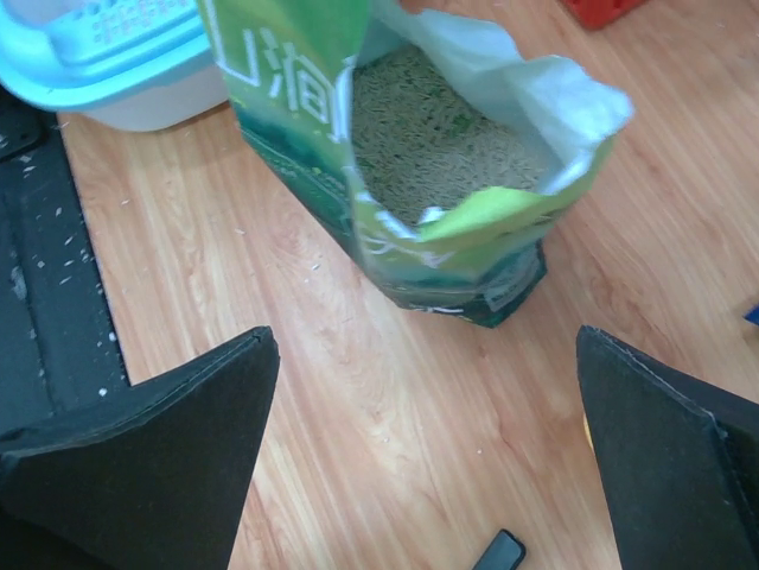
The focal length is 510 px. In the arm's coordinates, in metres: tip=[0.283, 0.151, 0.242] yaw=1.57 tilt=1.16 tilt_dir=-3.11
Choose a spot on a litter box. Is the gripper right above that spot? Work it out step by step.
Litter box: pixel (107, 59)
Going straight down, the gripper lands at: (444, 394)
Error right in the picture ≈ -0.230 m
Error up in the picture ≈ 0.225 m
Picture right, in the arm's axes = (cos(yaw), sin(yaw)) = (cos(1.57), sin(1.57)) = (0.001, 1.000)
Picture up, in the arm's axes = (-sin(yaw), cos(yaw)) = (-1.000, 0.001)
Move = error right × picture right + error up × picture up = -0.230 × (0.001, 1.000) + 0.225 × (-1.000, 0.001) = (-0.225, -0.230) m
Target = tip + move = (0.283, 0.151) + (-0.225, -0.230) = (0.058, -0.079) m
Distance to move = √((-0.225)² + (-0.230)²) = 0.322 m
Lined up (within 0.02 m)? 0.322 ≥ 0.02, so no
